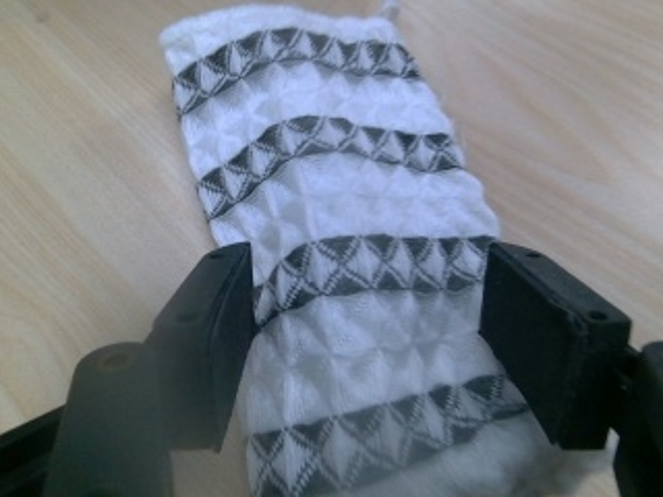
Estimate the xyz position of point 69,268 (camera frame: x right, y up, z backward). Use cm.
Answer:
(-7.7, -0.6, -13.2)

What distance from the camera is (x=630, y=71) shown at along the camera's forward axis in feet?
0.57

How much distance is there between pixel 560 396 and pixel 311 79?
0.291 ft

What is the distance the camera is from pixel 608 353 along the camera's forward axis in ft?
0.21

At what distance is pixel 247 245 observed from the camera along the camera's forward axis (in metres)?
0.08

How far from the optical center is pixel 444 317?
0.287 ft

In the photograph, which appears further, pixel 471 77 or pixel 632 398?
pixel 471 77

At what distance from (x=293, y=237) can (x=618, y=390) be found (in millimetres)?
60

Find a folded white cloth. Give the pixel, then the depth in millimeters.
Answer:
[336,177], 97 millimeters

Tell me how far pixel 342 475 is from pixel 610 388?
0.04 m

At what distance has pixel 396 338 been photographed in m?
0.08

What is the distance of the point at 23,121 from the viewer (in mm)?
156

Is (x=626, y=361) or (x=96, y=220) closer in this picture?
(x=626, y=361)

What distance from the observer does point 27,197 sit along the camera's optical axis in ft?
0.47

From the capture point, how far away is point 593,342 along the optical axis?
0.205ft

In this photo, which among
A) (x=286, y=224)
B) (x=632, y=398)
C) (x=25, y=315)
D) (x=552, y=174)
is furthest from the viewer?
(x=552, y=174)

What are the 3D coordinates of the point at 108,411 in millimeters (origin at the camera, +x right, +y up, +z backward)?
(-27, -20, -54)
